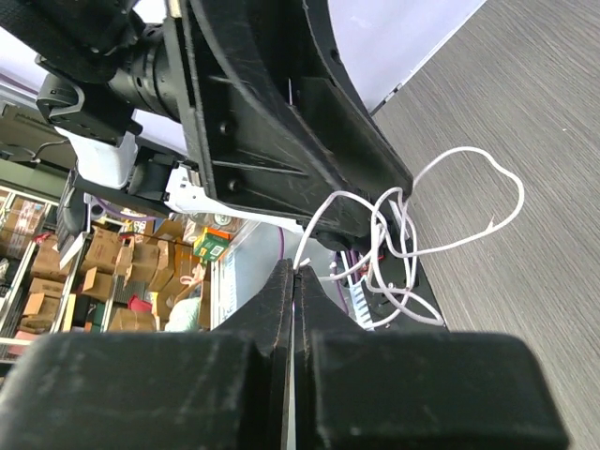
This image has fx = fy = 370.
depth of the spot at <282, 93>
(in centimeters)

It's 19.7 cm away.

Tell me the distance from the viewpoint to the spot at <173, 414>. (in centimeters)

Around 3.0 cm.

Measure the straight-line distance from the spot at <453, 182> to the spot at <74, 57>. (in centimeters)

About 43.6 cm, straight-line.

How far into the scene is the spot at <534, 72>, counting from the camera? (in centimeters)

Close to 44.1 cm.

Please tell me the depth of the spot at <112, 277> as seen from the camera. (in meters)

About 3.547 m.

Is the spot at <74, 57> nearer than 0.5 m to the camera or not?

yes

